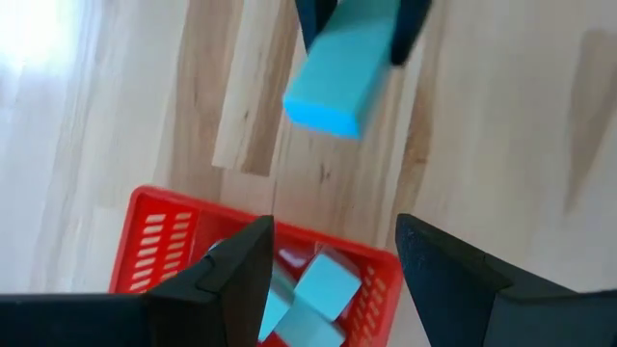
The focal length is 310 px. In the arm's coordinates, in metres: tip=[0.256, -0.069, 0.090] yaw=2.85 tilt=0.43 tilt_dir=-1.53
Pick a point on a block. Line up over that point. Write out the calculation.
Block: pixel (331, 95)
Where the gripper would land: (349, 212)
Offset right in the image ≈ -0.002 m
Offset up in the image ≈ 0.044 m
Image right, in the arm's axes = (cos(yaw), sin(yaw)) = (cos(2.85), sin(2.85)) = (-0.958, 0.287)
Image up, in the arm's axes = (-sin(yaw), cos(yaw)) = (-0.287, -0.958)
Move = offset right * image right + offset up * image up = -0.002 * (-0.958, 0.287) + 0.044 * (-0.287, -0.958) = (-0.011, -0.043) m
Target = tip + move = (0.256, -0.069) + (-0.011, -0.043) = (0.245, -0.112) m
Distance to move = sqrt((-0.011)^2 + (-0.043)^2) = 0.044 m
Lined up before moving (within 0.02 m)? 0.044 >= 0.02, so no
